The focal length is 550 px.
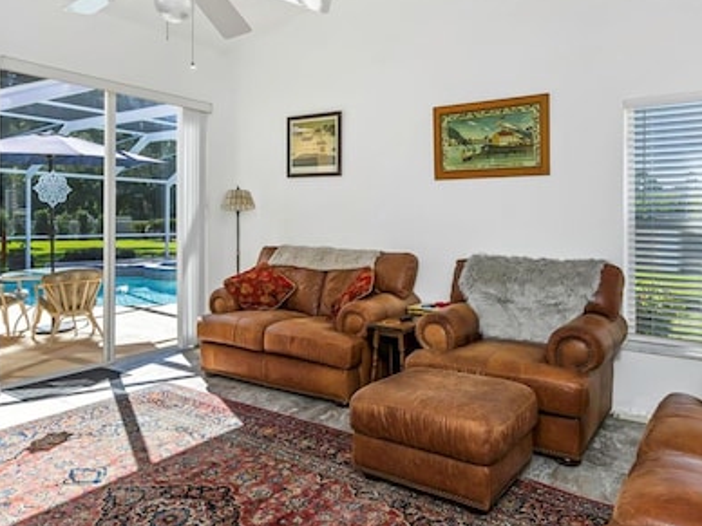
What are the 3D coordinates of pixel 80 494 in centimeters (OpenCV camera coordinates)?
(-120, 102, 261)

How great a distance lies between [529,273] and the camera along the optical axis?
346 centimetres

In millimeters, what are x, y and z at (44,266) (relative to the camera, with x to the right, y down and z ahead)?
(-2369, 12, 4441)

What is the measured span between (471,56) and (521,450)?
2809mm

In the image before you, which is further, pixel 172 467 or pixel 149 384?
pixel 149 384

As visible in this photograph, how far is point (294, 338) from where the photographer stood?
3.86 meters

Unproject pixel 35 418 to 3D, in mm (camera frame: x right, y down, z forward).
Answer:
(-1915, 937, 3557)

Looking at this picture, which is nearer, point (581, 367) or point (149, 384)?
point (581, 367)

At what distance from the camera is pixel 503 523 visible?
89.7 inches

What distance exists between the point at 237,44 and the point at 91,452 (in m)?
3.96

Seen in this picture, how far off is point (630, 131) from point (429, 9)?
181cm

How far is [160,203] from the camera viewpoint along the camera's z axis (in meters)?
5.09

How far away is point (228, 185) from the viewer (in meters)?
5.59

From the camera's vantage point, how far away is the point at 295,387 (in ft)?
12.9

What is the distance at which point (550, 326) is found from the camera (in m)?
3.28

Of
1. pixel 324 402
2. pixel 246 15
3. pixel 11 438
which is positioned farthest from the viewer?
pixel 246 15

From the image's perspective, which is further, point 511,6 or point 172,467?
point 511,6

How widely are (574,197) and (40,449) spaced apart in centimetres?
351

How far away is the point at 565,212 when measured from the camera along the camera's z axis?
12.0ft

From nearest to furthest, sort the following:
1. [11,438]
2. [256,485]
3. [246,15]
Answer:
[256,485]
[11,438]
[246,15]

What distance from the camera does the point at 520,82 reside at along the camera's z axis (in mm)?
3784

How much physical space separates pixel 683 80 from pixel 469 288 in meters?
1.85

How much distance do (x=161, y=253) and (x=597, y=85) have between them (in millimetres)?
3915
